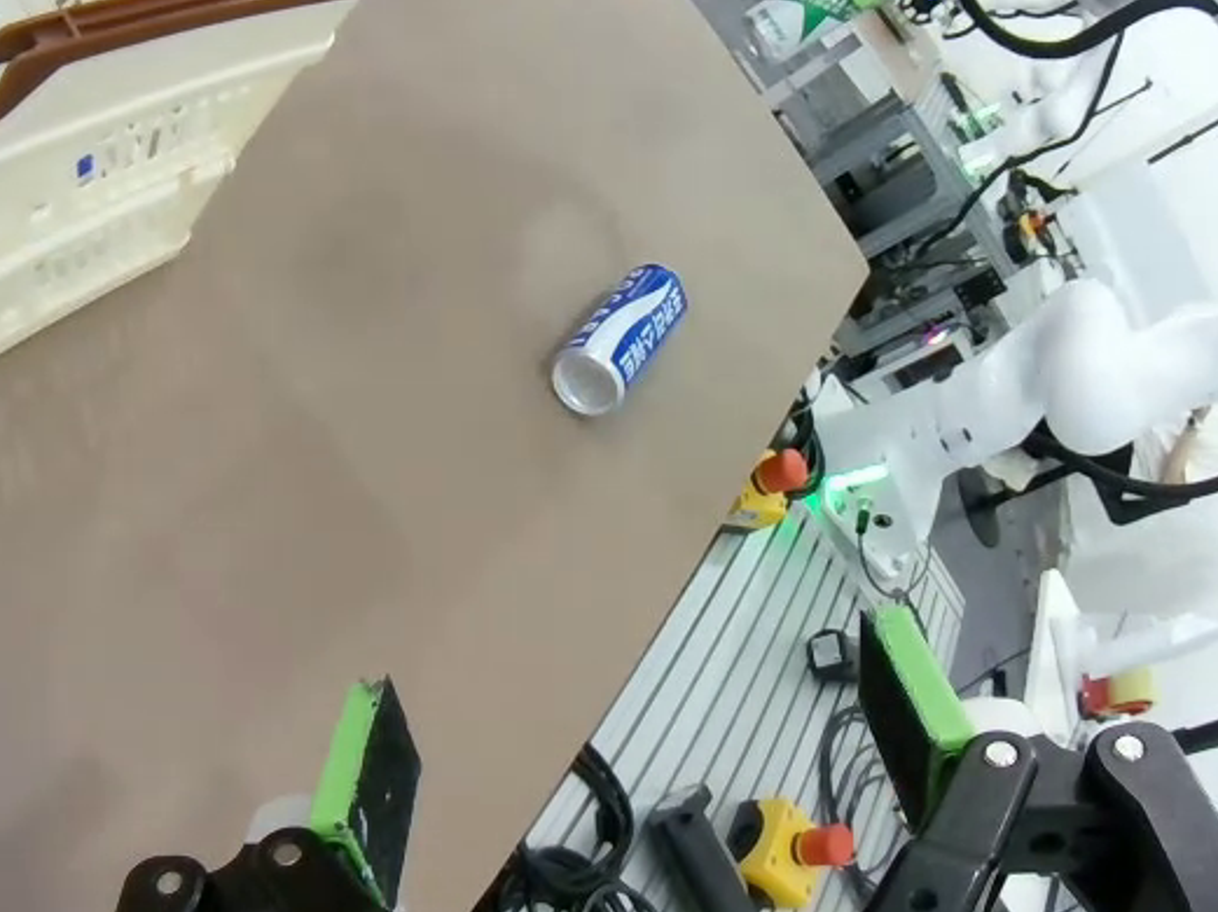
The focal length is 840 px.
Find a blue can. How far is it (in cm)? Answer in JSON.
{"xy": [620, 337], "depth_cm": 53.9}
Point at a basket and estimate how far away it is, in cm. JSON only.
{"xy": [12, 190], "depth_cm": 21.0}
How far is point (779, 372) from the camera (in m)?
0.753
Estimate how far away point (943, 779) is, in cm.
9.2
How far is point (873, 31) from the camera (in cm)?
207.4
